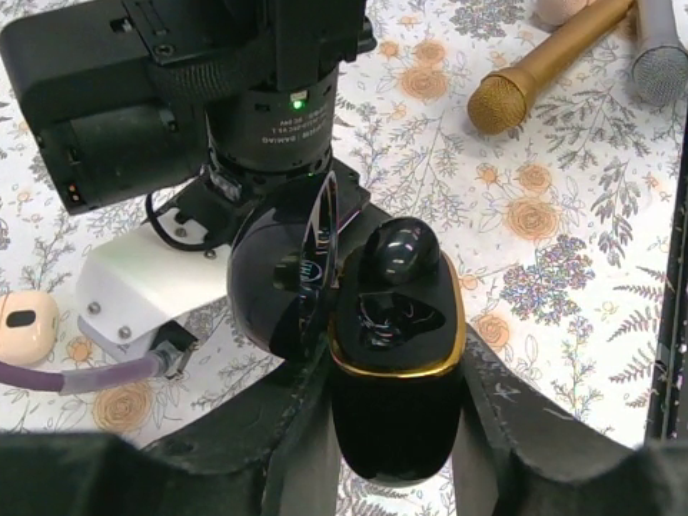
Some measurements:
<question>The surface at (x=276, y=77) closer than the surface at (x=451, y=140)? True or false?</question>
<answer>true</answer>
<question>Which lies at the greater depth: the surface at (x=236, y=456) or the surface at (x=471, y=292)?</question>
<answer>the surface at (x=471, y=292)</answer>
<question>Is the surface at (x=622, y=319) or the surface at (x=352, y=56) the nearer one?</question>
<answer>the surface at (x=352, y=56)</answer>
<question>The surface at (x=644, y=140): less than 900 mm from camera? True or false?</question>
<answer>true</answer>
